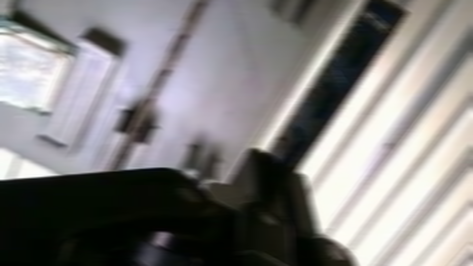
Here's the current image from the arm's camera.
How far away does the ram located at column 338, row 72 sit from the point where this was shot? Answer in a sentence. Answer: That's 14.0 centimetres.
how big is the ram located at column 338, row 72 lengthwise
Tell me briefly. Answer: Around 5.0 centimetres, longest side.
